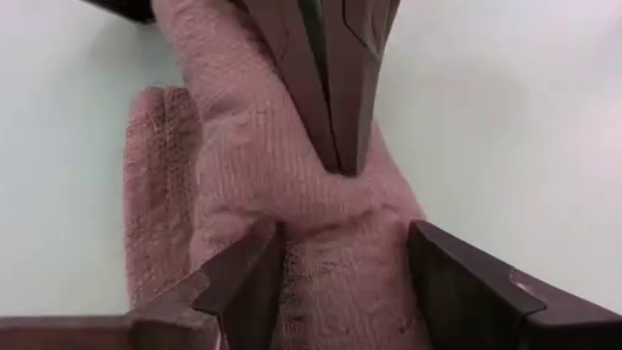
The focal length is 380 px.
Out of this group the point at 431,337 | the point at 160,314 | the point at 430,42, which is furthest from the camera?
the point at 430,42

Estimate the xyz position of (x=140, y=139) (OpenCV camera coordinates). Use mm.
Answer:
(-60, -13, 132)

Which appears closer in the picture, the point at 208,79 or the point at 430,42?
the point at 208,79

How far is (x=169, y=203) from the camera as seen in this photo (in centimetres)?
12.6

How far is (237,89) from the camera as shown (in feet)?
0.38

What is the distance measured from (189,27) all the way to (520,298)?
114 millimetres

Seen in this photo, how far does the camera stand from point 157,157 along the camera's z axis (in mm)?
131

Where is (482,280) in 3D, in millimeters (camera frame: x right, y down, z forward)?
(31, 19, 70)

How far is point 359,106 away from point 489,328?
0.209ft

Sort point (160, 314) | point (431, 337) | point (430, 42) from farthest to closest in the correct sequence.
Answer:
1. point (430, 42)
2. point (431, 337)
3. point (160, 314)

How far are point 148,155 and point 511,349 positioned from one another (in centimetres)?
11.8

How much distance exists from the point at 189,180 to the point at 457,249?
0.09 metres

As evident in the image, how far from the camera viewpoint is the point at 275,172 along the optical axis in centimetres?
10.7

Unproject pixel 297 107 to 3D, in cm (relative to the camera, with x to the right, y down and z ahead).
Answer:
(-0.4, -2.0, 11.3)

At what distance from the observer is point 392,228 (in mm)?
106

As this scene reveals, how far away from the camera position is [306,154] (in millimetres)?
111

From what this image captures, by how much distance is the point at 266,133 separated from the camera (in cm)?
11.0

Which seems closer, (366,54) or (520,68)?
(366,54)

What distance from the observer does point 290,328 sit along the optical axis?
9.9 cm

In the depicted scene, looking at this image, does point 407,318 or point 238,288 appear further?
point 407,318

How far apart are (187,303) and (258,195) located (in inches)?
1.82

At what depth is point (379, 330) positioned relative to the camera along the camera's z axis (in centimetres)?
9.6

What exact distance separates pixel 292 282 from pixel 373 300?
22mm
